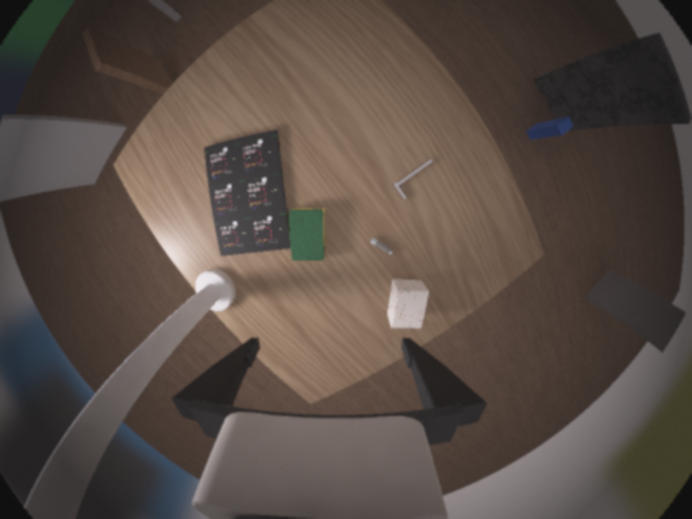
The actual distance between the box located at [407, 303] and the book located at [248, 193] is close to 14 inches.
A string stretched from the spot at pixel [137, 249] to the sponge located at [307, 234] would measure 69 inches.
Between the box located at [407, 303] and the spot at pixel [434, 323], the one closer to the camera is the box located at [407, 303].
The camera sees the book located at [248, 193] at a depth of 17 inches.
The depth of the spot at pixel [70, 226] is 53 inches.
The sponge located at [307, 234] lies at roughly 17 inches from the camera.
